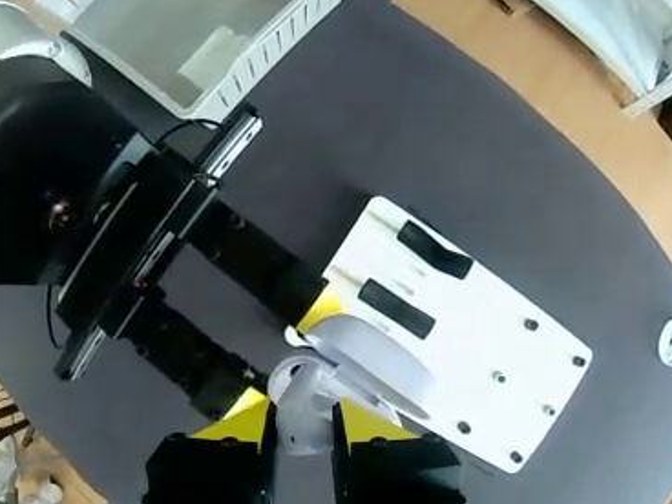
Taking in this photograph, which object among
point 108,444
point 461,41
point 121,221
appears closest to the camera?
point 121,221

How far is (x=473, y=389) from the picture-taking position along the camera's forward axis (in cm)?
34.1

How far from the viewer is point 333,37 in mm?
367

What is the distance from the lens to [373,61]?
0.366 meters

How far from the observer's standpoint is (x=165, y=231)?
0.125 metres

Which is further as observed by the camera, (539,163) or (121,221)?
(539,163)

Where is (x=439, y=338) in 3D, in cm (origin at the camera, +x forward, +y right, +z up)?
(34.4, 9.6, -8.0)

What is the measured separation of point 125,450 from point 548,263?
0.495 metres

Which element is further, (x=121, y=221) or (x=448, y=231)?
(x=448, y=231)

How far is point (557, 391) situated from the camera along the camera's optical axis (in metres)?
0.342

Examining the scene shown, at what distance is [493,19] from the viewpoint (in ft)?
3.813

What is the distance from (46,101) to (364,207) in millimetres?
304

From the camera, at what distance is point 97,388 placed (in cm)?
34.2

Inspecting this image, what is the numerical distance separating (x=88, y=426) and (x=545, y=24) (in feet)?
5.765

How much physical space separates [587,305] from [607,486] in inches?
10.25

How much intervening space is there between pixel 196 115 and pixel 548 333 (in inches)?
15.49

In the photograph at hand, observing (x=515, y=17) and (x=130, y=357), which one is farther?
(x=515, y=17)

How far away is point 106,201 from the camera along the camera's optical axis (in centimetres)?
11.7

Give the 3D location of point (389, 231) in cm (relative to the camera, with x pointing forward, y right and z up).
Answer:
(34.8, 4.9, 1.9)

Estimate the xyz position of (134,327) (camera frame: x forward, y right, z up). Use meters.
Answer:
(0.124, -0.073, -0.027)

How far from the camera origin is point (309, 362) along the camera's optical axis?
0.385 feet

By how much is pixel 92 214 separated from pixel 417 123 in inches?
12.55

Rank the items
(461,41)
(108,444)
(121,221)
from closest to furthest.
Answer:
1. (121,221)
2. (108,444)
3. (461,41)
